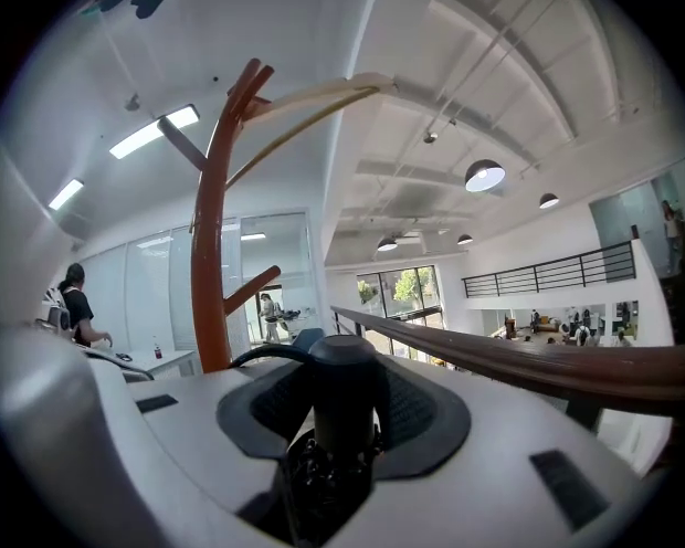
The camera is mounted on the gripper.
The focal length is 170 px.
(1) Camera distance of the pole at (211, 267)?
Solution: Approx. 147 mm.
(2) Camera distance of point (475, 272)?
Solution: Approx. 5496 mm.
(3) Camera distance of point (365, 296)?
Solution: Approx. 5787 mm.
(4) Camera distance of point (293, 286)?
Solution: Approx. 2534 mm.
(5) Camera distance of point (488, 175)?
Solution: Approx. 1342 mm.
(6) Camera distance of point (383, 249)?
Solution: Approx. 4244 mm.
